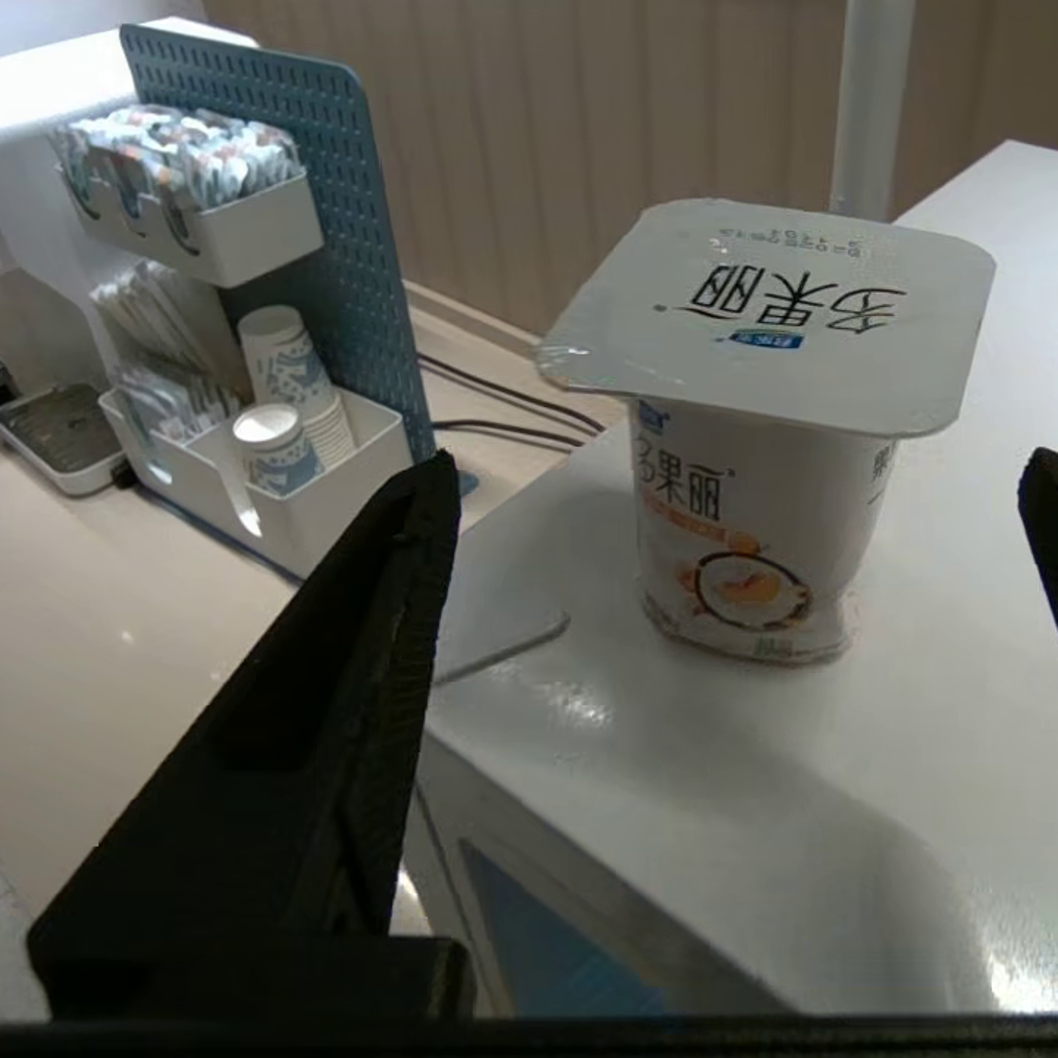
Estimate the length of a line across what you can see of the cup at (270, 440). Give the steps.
True span ~ 8.3 cm
Endpoints: (253, 405), (295, 489)
Span in the image = sqrt((295 - 253)**2 + (489 - 405)**2) = 94 px
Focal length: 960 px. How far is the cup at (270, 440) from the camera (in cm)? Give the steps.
Distance from the camera = focal length * true span / span in the image = 960 * 8.3 / 94 = 84.8 cm
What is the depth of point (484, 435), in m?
1.035
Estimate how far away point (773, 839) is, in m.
0.146
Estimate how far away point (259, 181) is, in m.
0.740
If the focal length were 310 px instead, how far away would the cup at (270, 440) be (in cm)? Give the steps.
Distance from the camera = focal length * true span / span in the image = 310 * 8.3 / 94 = 27.4 cm
